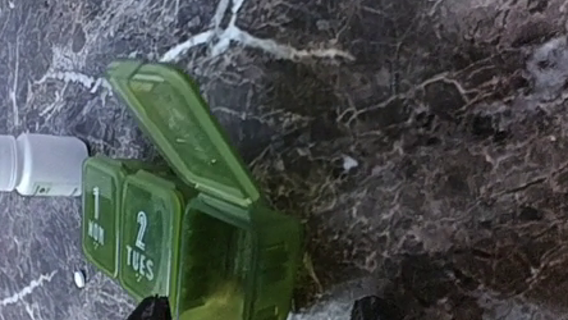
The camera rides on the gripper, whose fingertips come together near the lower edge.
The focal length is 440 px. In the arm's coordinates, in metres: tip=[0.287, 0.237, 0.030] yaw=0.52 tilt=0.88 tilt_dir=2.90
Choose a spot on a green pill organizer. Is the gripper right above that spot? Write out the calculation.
Green pill organizer: pixel (196, 236)
Where the gripper would land: (280, 309)
Error right in the picture ≈ -0.023 m
Error up in the picture ≈ 0.017 m
Picture right, in the arm's axes = (cos(yaw), sin(yaw)) = (cos(0.52), sin(0.52)) = (0.868, 0.497)
Picture up, in the arm's axes = (-sin(yaw), cos(yaw)) = (-0.497, 0.868)
Move = error right × picture right + error up × picture up = -0.023 × (0.868, 0.497) + 0.017 × (-0.497, 0.868) = (-0.028, 0.003) m
Goal = tip + move = (0.287, 0.237) + (-0.028, 0.003) = (0.259, 0.240) m
Length of the move = √((-0.028)² + 0.003²) = 0.028 m
Lined up (within 0.02 m)? 0.028 ≥ 0.02, so no
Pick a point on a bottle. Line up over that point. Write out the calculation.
Bottle: pixel (31, 164)
Where the gripper would land: (280, 309)
Error right in the picture ≈ -0.125 m
Error up in the picture ≈ 0.031 m
Picture right, in the arm's axes = (cos(yaw), sin(yaw)) = (cos(0.52), sin(0.52)) = (0.868, 0.497)
Picture up, in the arm's axes = (-sin(yaw), cos(yaw)) = (-0.497, 0.868)
Move = error right × picture right + error up × picture up = -0.125 × (0.868, 0.497) + 0.031 × (-0.497, 0.868) = (-0.124, -0.035) m
Goal = tip + move = (0.287, 0.237) + (-0.124, -0.035) = (0.163, 0.202) m
Length of the move = √((-0.124)² + (-0.035)²) = 0.129 m
Lined up to begin with (within 0.02 m)? 0.129 ≥ 0.02, so no
